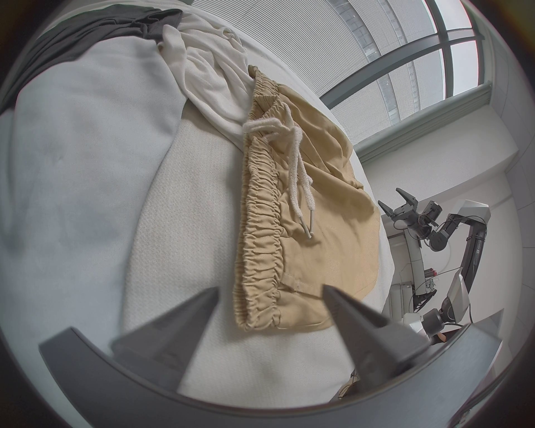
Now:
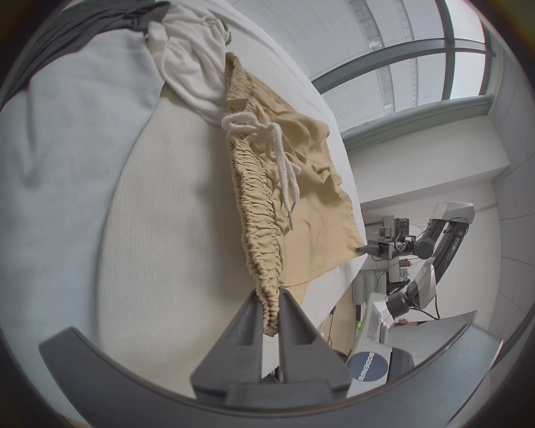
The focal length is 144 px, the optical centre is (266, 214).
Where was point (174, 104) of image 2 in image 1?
[200, 129]
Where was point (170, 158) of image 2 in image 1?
[202, 201]
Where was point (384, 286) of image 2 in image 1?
[410, 300]
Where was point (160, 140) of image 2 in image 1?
[186, 176]
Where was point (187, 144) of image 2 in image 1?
[221, 179]
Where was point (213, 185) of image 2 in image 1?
hidden
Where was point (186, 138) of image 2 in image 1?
[220, 172]
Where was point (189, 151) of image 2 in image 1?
[225, 189]
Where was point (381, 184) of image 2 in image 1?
[397, 194]
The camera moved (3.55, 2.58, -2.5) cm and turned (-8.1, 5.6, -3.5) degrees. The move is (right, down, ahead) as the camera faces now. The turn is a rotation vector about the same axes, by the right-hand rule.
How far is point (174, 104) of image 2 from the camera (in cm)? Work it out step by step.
In image 1: (200, 129)
Lens distortion: too large to triangulate
Estimated depth: about 11.2 cm
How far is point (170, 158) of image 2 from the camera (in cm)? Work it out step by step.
In image 1: (202, 201)
Lens distortion: too large to triangulate
Estimated depth: about 10.7 cm
